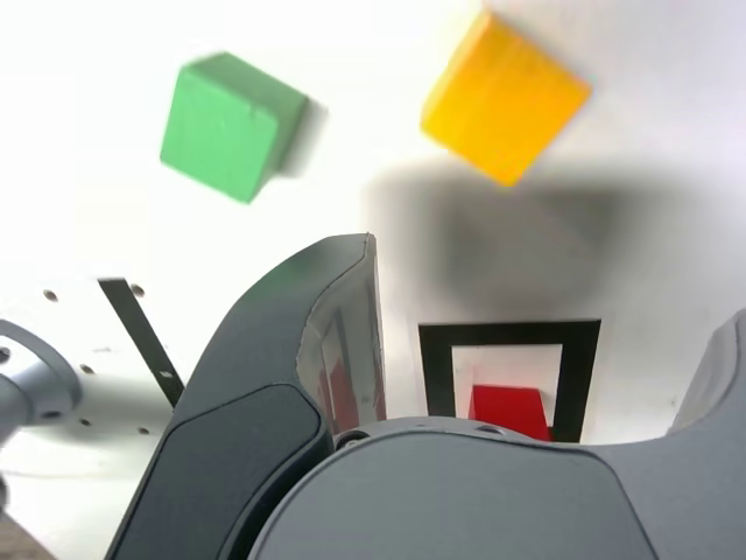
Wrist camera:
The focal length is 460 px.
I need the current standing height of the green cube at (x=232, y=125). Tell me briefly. The green cube at (x=232, y=125) rises 4.0 cm from the table.
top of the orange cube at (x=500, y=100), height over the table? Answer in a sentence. Measured up from the table, the highest point of the orange cube at (x=500, y=100) is at 4.1 cm.
